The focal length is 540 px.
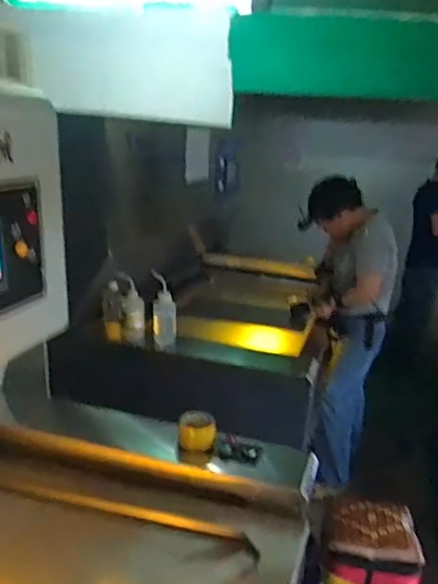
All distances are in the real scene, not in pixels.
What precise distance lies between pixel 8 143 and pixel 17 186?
0.077 meters

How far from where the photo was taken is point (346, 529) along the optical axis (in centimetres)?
164.0

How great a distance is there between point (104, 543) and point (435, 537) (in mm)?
1362

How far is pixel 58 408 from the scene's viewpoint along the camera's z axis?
1959 mm

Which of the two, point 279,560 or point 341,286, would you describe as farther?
point 341,286

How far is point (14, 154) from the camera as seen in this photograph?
106.9 centimetres

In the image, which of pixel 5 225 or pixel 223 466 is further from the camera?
pixel 223 466

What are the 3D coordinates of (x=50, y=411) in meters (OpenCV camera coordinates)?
(-0.602, 0.435, 1.920)

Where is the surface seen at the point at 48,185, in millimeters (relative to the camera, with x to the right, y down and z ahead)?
(-353, -213, 1176)

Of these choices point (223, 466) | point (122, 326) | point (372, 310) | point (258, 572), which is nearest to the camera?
point (258, 572)

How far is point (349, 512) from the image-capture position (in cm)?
169.0

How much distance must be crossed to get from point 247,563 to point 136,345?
0.935 m

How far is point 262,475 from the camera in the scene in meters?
1.176

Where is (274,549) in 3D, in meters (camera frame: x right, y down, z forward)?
(0.109, 0.507, 1.006)

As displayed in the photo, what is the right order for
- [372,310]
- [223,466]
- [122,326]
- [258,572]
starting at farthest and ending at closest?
[372,310] → [122,326] → [223,466] → [258,572]

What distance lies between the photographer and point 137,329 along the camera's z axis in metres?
1.780

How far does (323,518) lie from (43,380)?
1060mm

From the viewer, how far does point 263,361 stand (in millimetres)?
1910

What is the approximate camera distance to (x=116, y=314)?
1816 millimetres

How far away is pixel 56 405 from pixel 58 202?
3.268 feet

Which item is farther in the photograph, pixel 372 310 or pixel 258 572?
pixel 372 310

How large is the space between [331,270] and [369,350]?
43.2 cm

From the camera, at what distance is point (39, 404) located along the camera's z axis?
189.8 centimetres
